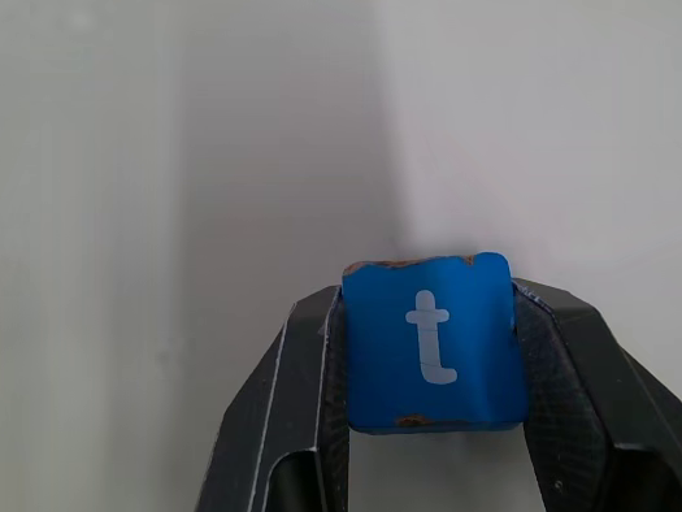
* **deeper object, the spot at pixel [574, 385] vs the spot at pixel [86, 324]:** spot at pixel [86, 324]
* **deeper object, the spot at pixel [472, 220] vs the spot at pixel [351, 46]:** spot at pixel [351, 46]
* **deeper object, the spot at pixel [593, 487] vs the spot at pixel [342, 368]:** spot at pixel [342, 368]
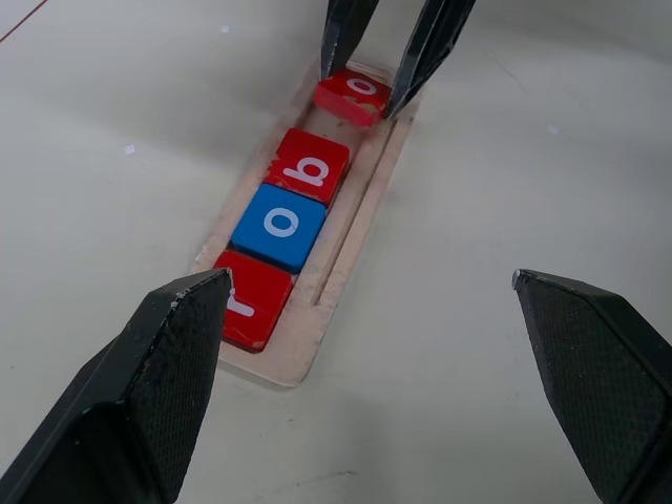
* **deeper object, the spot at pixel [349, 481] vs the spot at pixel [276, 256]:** spot at pixel [276, 256]
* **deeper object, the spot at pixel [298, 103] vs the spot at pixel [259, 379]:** spot at pixel [298, 103]
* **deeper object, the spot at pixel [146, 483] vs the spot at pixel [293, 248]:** spot at pixel [293, 248]
